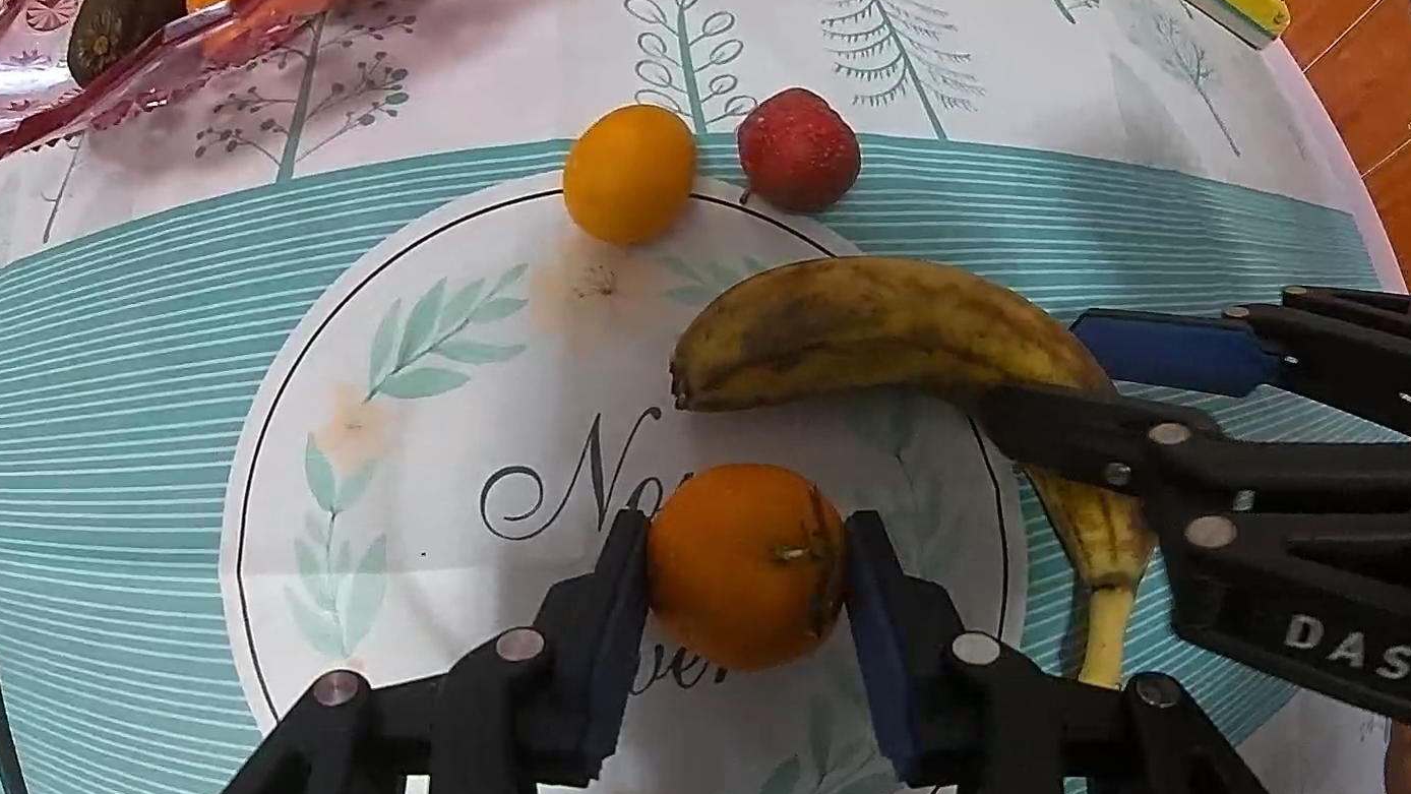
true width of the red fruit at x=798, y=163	32 millimetres
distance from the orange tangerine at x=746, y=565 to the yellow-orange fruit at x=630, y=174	88 millimetres
